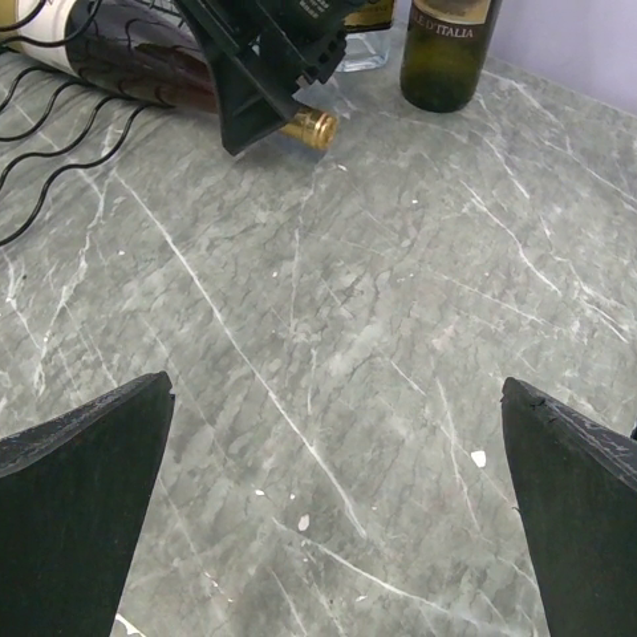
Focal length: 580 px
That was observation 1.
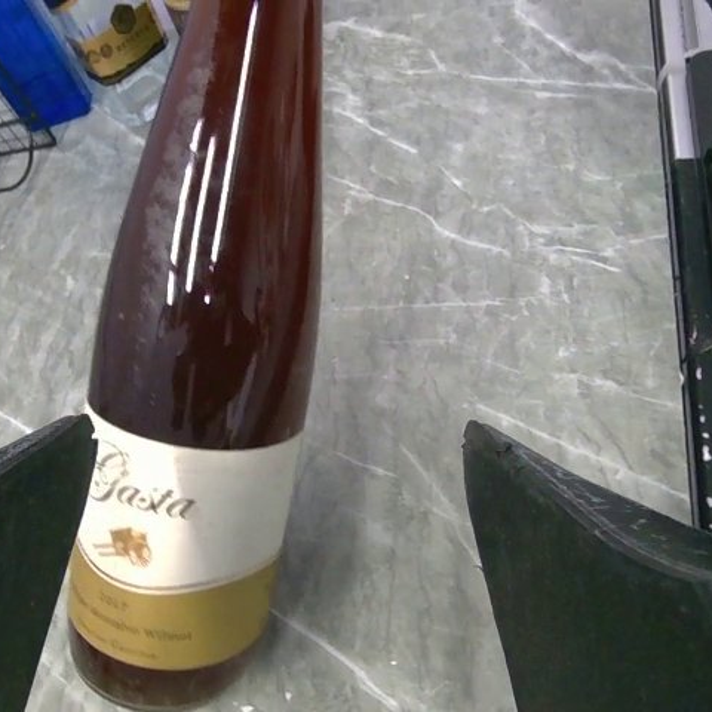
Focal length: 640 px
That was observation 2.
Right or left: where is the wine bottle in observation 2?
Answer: left
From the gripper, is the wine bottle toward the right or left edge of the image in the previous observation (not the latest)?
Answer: right
